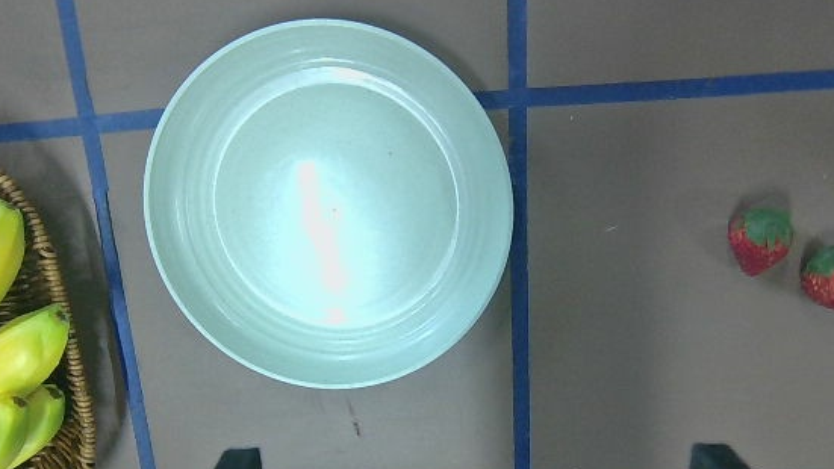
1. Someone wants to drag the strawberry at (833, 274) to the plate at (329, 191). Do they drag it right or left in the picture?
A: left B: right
A
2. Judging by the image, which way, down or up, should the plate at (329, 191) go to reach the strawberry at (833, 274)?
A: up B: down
B
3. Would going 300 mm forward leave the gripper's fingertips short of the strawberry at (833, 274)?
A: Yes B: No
B
